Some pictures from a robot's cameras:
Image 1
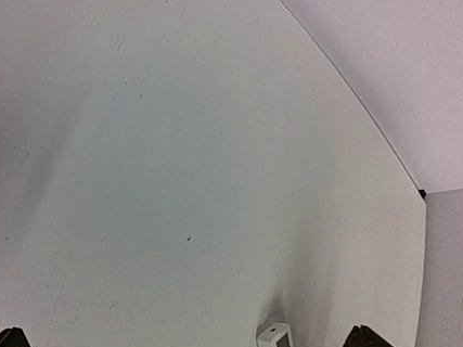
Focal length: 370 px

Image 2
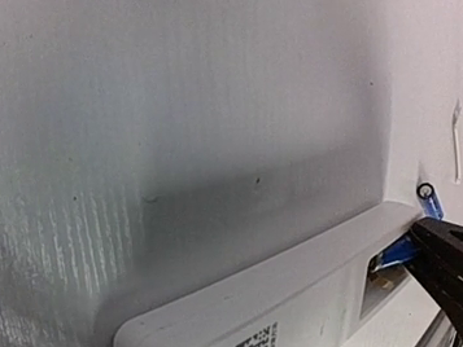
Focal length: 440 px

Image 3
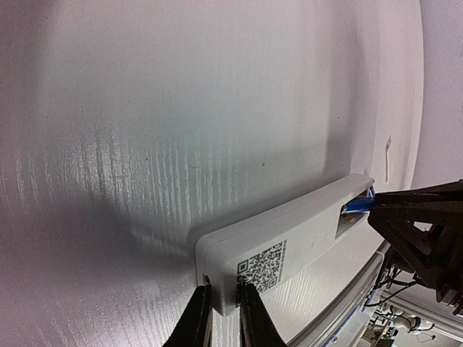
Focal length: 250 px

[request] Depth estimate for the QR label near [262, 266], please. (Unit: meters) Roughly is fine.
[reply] 0.10
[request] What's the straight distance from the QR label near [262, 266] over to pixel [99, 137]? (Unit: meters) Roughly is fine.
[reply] 0.08
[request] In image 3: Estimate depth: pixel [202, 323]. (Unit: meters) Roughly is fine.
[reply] 0.07
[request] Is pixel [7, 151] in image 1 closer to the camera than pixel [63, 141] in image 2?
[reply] No
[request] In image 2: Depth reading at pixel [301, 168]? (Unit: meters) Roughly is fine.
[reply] 0.14
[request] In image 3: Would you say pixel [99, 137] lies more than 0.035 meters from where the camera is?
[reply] Yes
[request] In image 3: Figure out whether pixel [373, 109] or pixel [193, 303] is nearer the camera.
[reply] pixel [193, 303]
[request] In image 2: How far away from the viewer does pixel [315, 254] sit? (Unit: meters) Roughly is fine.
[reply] 0.13
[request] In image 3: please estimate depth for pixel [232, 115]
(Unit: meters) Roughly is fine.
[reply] 0.09
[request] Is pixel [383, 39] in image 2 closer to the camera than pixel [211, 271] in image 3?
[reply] No
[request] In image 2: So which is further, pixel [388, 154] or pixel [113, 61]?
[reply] pixel [388, 154]
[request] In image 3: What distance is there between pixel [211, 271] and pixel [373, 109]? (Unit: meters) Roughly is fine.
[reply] 0.21
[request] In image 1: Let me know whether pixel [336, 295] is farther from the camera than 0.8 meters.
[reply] No
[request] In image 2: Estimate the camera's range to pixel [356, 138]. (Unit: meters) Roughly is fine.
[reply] 0.17
